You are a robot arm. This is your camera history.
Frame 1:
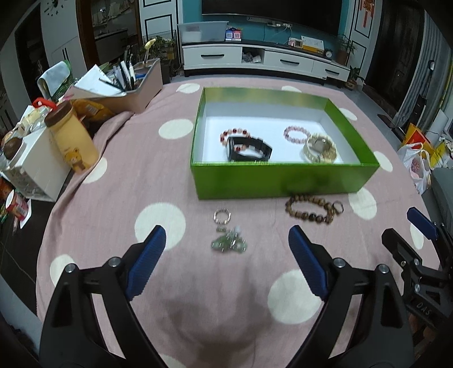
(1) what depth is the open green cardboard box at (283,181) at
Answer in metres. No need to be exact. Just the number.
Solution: 0.21
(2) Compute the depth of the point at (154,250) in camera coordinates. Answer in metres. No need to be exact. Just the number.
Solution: 0.09
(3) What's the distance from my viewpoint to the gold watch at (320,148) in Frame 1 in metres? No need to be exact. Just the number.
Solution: 0.29
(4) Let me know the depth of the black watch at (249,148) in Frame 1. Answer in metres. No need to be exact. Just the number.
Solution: 0.30
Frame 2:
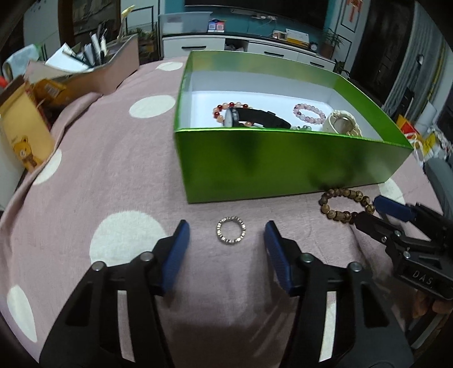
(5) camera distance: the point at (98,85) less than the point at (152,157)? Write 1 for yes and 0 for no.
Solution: 0
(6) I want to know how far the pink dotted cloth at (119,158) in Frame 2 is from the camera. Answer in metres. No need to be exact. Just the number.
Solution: 0.16
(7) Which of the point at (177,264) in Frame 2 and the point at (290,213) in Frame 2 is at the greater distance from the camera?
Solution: point at (290,213) in Frame 2
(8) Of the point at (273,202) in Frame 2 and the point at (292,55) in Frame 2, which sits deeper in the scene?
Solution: point at (292,55) in Frame 2
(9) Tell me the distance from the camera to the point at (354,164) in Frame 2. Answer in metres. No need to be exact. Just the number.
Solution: 0.12
